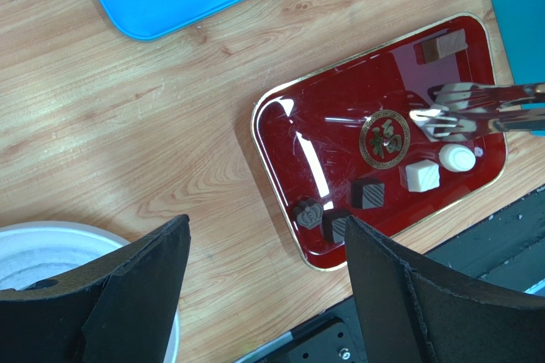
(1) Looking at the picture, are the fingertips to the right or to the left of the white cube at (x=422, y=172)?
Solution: left
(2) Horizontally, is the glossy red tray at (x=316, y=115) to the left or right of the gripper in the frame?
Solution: right
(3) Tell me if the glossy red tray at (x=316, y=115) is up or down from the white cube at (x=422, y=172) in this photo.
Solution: up
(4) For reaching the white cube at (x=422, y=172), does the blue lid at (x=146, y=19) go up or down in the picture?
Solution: down
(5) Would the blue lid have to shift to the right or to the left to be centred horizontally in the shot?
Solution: right
